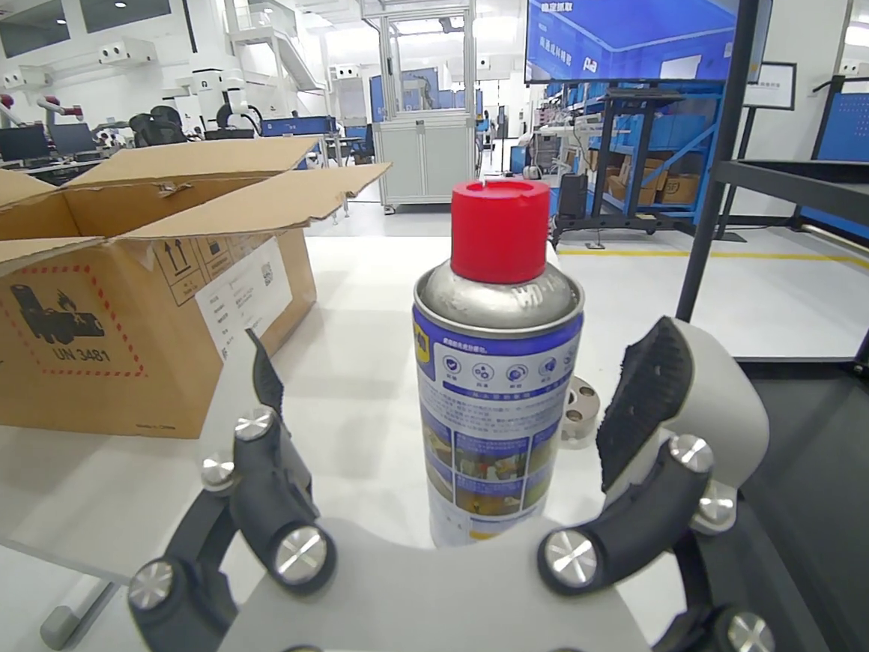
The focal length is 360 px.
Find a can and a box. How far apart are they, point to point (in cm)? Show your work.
Can: pixel (498, 369), depth ≈ 11.5 cm
Box: pixel (135, 304), depth ≈ 21.5 cm
Gap across the image ≈ 20.7 cm
Depth gap = 21.5 - 11.5 = 10.0 cm
Distance = √(gap across the image² + depth gap²) = √(20.7² + 10.0²) = 23.0 cm
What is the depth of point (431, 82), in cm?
364.2
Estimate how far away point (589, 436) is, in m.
0.259
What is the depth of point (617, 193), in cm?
295.5
